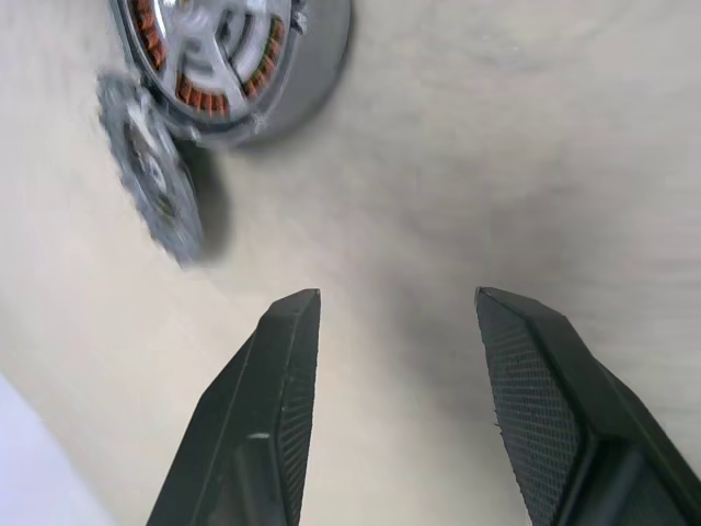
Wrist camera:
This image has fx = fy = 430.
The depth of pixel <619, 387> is 6.4 cm.
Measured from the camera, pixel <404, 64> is 12.6 cm away.
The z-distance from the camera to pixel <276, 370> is 6.8 cm.
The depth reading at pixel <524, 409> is 7.7 cm.
